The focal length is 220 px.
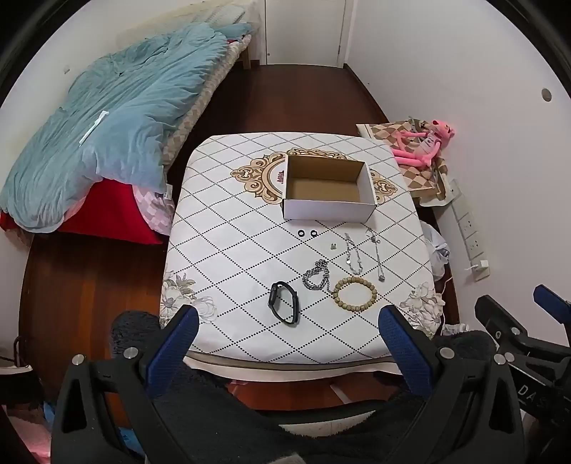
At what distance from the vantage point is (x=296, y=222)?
0.45 meters

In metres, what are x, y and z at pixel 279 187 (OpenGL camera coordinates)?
(-0.017, 0.125, -0.492)

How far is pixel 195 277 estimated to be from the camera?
1.299 feet

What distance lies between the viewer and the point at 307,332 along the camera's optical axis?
35.9cm

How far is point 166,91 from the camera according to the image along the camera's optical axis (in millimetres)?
522

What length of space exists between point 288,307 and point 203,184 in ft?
1.14

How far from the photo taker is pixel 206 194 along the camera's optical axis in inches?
18.93

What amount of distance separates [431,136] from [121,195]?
121.6cm

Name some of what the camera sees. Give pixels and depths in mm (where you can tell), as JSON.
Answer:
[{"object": "chunky silver bracelet", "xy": [316, 276]}, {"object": "small earring", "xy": [333, 245], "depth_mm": 431}, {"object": "wooden bead bracelet", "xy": [355, 294]}, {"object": "black watch", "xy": [284, 302], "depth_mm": 382}, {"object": "table", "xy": [221, 250], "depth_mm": 422}, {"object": "blue quilt", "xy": [107, 135]}]

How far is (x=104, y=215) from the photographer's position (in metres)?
0.57

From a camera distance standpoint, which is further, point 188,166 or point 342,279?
point 188,166

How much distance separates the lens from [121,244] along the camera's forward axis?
0.89 meters

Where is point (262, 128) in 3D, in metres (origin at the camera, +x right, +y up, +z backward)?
(-0.156, 0.737, -1.283)

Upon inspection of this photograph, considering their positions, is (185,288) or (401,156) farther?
(401,156)

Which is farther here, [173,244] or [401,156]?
[401,156]

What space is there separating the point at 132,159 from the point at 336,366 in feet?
2.12

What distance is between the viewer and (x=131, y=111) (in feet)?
1.35

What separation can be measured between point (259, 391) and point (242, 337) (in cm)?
48.9
